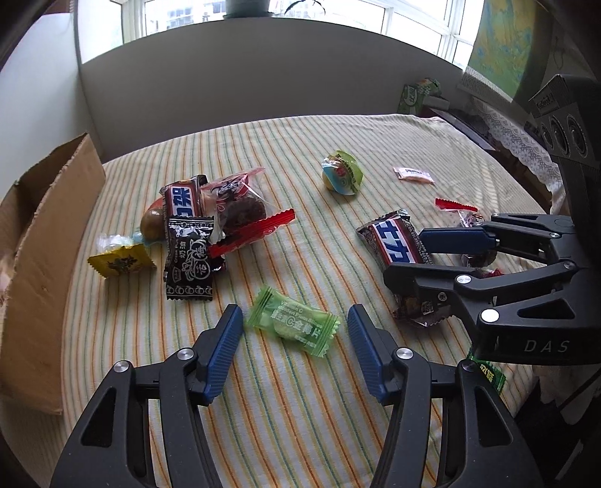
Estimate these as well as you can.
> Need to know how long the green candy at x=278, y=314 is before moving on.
4.5 cm
